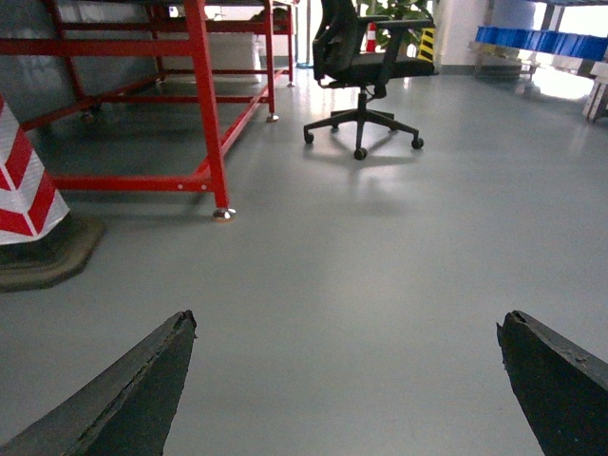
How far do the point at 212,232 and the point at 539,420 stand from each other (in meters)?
1.263

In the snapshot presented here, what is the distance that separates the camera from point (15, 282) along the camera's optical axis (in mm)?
1021

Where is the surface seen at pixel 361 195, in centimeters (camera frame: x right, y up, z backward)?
(20.4, 17.1, -154.2)

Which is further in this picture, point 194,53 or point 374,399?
point 194,53

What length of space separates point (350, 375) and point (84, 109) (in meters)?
2.626

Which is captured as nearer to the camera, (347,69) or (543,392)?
(543,392)

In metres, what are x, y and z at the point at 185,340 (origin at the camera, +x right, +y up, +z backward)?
(-0.032, -0.027, -0.099)

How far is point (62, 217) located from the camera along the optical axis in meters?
1.160

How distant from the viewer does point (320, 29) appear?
6.364 ft

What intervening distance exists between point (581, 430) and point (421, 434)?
70.9 cm

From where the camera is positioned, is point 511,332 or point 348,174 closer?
point 511,332

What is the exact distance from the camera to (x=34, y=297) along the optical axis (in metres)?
1.002

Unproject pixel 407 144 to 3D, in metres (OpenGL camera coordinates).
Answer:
(0.529, 0.511, -2.102)

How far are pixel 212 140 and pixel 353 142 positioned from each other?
1.112 metres

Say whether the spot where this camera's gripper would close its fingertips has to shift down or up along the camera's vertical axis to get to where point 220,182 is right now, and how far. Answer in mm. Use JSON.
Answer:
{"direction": "up", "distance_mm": 208}

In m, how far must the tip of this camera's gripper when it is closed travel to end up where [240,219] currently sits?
1.290

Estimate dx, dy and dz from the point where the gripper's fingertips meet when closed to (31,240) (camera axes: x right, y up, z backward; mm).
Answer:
(-775, 15, -947)

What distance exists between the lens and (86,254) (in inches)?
45.08

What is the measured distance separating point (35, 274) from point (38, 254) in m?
0.059

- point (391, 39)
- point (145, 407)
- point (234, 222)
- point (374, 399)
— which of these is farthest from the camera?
point (391, 39)

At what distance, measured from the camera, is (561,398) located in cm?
7.7

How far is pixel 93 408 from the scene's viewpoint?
6.8cm

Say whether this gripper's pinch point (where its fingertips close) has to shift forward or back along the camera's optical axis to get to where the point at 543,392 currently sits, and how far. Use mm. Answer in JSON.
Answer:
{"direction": "back", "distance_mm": 19}

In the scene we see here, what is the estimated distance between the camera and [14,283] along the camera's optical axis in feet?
3.349

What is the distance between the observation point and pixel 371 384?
0.781 metres

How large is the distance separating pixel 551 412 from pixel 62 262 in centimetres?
126.4

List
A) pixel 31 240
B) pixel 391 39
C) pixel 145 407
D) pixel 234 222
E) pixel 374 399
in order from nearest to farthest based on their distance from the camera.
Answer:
1. pixel 145 407
2. pixel 374 399
3. pixel 31 240
4. pixel 234 222
5. pixel 391 39
